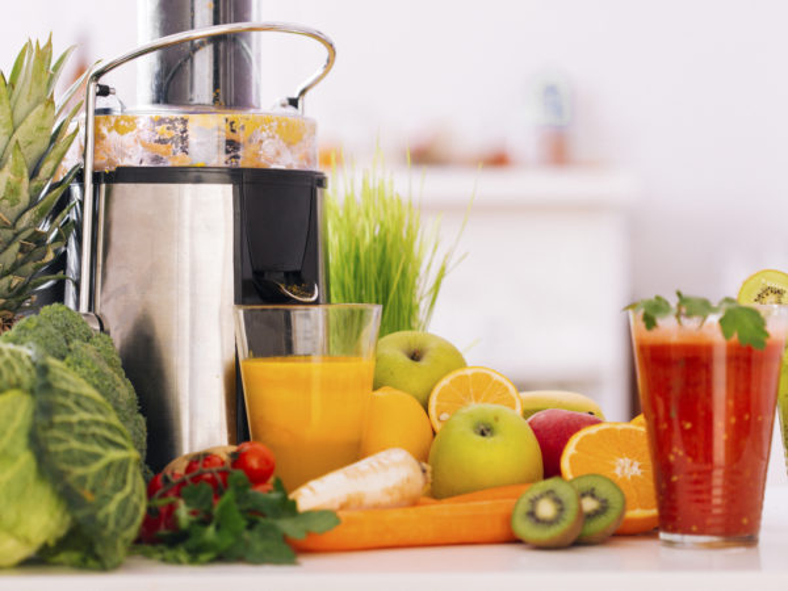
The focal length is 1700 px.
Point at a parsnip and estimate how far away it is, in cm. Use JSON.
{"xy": [368, 483], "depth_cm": 121.0}
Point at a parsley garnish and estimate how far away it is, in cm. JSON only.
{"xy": [235, 525], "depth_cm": 110.4}
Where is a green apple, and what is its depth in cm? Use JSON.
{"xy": [483, 451], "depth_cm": 129.0}
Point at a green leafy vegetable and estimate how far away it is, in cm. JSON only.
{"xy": [88, 460], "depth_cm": 107.6}
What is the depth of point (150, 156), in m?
1.383
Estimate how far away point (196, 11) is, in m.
1.457
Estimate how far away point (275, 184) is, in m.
1.394
